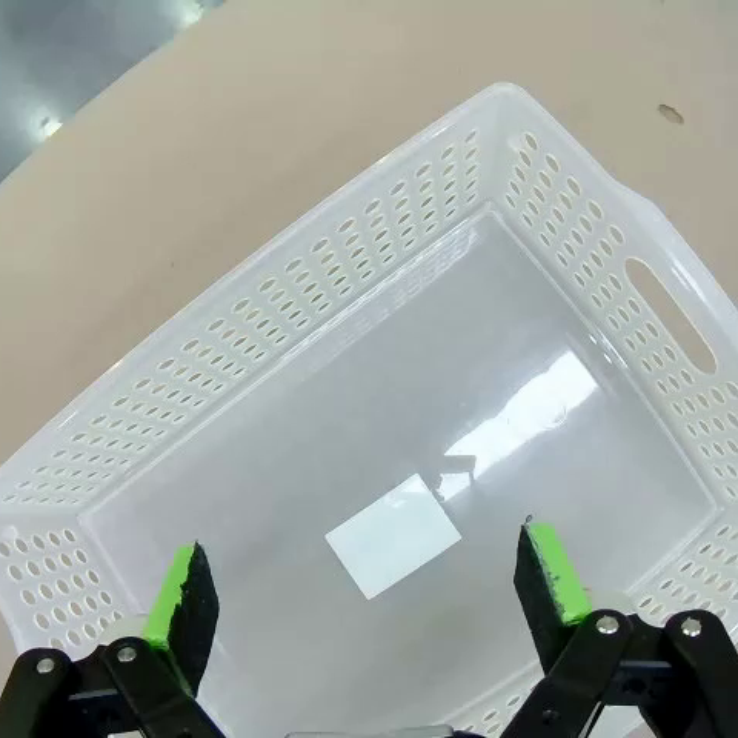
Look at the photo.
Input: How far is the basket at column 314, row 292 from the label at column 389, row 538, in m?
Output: about 0.111 metres
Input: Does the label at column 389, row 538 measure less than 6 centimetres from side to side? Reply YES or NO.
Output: YES
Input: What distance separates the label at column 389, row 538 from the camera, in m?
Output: about 0.237 metres
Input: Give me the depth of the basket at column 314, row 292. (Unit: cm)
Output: about 22.7 centimetres
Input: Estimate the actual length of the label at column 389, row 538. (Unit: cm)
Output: about 5.0 centimetres
